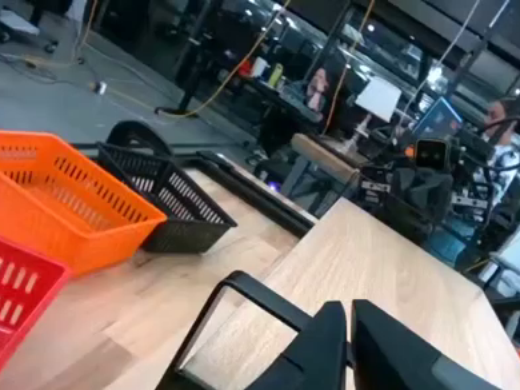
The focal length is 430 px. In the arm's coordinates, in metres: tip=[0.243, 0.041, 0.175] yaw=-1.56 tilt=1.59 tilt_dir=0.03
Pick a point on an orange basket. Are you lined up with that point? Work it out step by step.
Orange basket: at (31, 199)
Going straight down, the gripper lands: below the image
Offset right in the image ≈ -0.176 m
Offset up in the image ≈ 0.217 m
Image right, in the arm's axes = (cos(yaw), sin(yaw)) = (cos(-1.56), sin(-1.56)) = (0.011, -1.000)
Image up, in the arm's axes = (-sin(yaw), cos(yaw)) = (1.000, 0.011)
Move = offset right × image right + offset up × image up = -0.176 × (0.011, -1.000) + 0.217 × (1.000, 0.011) = (0.215, 0.178) m
Target = tip + move = (0.243, 0.041) + (0.215, 0.178) = (0.458, 0.219) m
Distance to move = √(0.215² + 0.178²) = 0.279 m
Lined up (within 0.02 m)? 0.279 ≥ 0.02, so no
